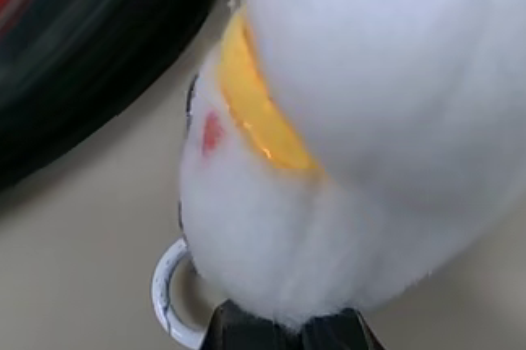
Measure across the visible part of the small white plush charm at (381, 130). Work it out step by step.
Actual size ≈ 3.9 cm
Opposite edges: (216, 42), (512, 200)
Size in the image = √((512 − 216)² + (200 − 42)²) = 336 px
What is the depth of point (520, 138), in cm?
6.5
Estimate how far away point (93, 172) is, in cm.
12.8
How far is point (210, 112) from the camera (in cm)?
7.9
